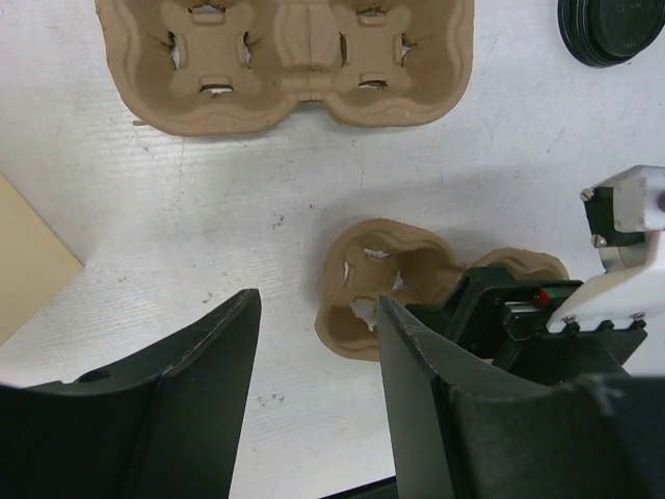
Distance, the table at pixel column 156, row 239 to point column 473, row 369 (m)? About 0.260 metres apart.
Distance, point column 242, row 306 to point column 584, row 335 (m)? About 0.158 metres apart.
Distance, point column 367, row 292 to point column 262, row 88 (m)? About 0.174 metres apart.
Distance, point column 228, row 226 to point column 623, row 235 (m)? About 0.237 metres apart.
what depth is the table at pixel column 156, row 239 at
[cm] I'd say 28.9 centimetres.
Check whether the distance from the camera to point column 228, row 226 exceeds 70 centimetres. No.
